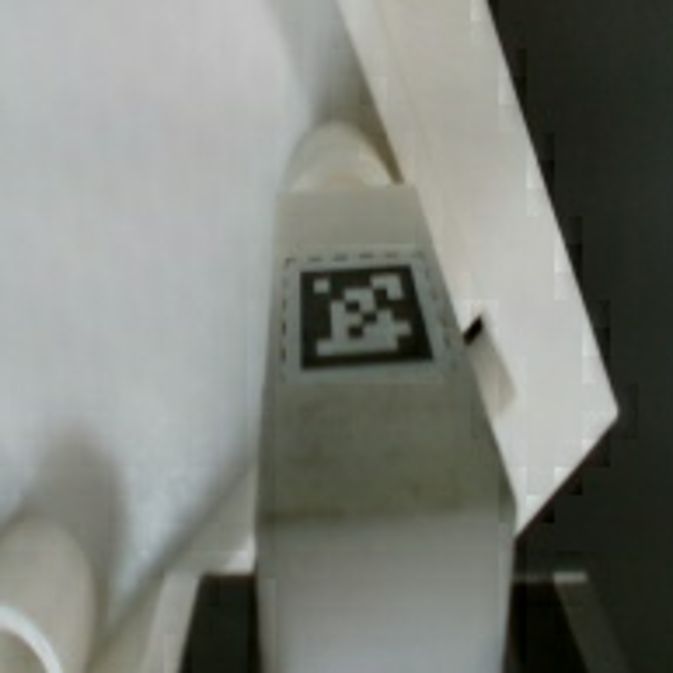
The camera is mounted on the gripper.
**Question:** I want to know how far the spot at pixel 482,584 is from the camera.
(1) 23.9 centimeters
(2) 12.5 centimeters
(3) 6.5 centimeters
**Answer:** (3) 6.5 centimeters

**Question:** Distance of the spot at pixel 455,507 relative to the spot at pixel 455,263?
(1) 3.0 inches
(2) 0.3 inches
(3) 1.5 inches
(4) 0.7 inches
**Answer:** (1) 3.0 inches

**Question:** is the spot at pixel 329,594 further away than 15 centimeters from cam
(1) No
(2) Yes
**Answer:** (1) No

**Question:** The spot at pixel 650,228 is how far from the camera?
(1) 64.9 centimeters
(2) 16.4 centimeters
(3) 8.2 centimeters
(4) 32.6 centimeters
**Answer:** (2) 16.4 centimeters

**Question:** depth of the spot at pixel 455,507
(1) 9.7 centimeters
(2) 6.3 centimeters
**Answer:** (2) 6.3 centimeters

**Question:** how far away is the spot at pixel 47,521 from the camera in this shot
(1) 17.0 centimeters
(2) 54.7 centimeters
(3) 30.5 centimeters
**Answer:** (1) 17.0 centimeters

